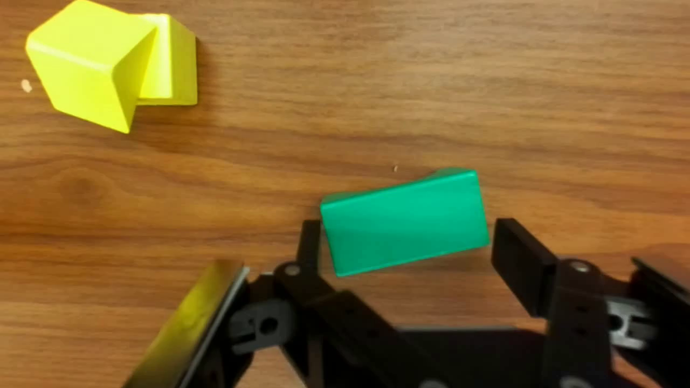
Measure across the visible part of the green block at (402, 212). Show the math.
True size: about 3.1 cm
Edges: (396, 184), (413, 261)
Size in the image = sqrt((413 - 396)^2 + (261 - 184)^2) = 79 px
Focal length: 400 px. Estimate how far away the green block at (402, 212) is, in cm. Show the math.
Depth = focal length * true size / size in the image = 400 * 3.1 / 79 = 15.7 cm
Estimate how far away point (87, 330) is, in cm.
19.0
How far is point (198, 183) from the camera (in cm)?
18.3
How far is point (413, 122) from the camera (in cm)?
18.0
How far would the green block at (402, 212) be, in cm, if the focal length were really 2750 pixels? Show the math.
Depth = focal length * true size / size in the image = 2750 * 3.1 / 79 = 107.9 cm
